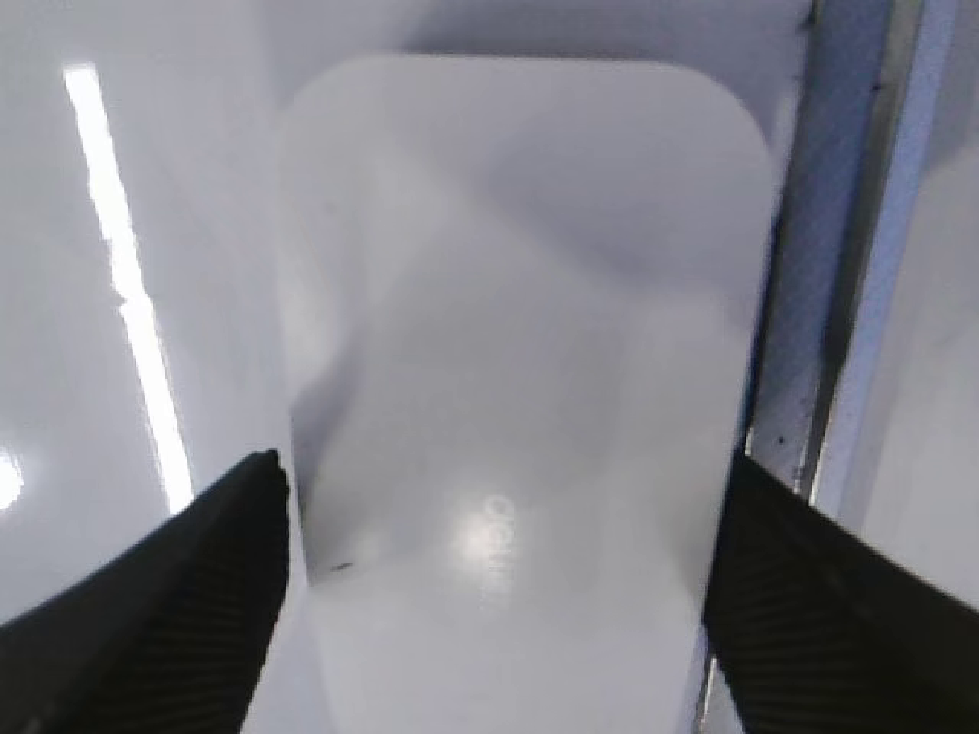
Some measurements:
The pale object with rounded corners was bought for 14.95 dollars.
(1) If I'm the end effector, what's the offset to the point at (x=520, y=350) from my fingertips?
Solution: 0.4 cm to the right, 3.1 cm up and 1.1 cm back
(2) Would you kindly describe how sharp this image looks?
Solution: The image is rather soft and blurry, with little fine detail.
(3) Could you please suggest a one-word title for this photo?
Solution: Gripping
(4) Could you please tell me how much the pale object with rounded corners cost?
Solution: 14.95 dollars
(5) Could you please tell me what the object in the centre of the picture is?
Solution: It is a smooth, pale grey or white block-like object with rounded corners, though exactly what it is isn't clear.
